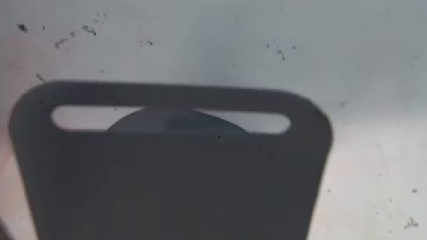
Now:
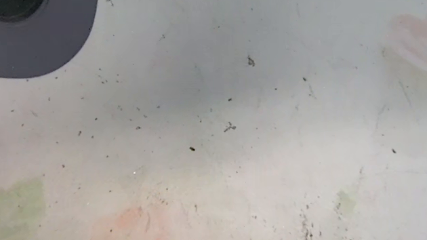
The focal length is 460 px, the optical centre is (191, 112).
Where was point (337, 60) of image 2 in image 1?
out of view
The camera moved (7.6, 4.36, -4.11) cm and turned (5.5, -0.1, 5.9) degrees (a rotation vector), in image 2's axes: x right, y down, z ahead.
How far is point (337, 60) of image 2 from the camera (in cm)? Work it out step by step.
In image 1: out of view, so can't triangulate
Estimated depth ≈ 22.8 cm
